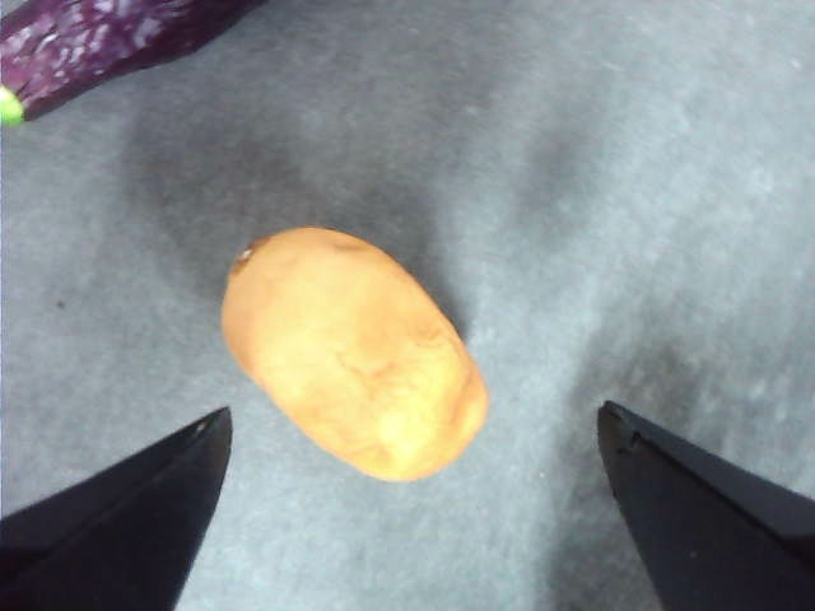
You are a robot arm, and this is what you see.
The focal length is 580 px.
If this picture were projected onto a screen, which side would the eggplant be on for the audience in front: left or right?
Answer: Left
Which of the potato or the eggplant would come nearer the other if slid leftward in the camera's view?
Answer: The potato
